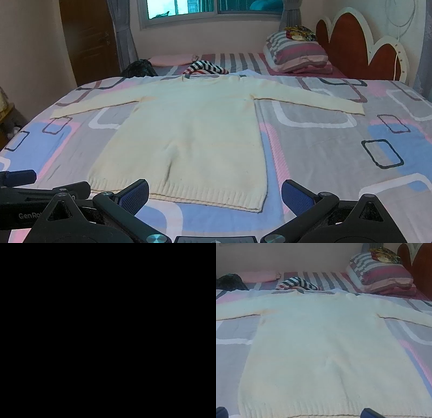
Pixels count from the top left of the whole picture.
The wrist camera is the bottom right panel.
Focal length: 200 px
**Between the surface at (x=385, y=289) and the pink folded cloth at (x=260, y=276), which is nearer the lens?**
the surface at (x=385, y=289)

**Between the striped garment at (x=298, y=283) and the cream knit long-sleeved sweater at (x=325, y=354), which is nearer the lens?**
the cream knit long-sleeved sweater

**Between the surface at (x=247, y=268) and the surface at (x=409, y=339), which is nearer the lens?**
the surface at (x=409, y=339)

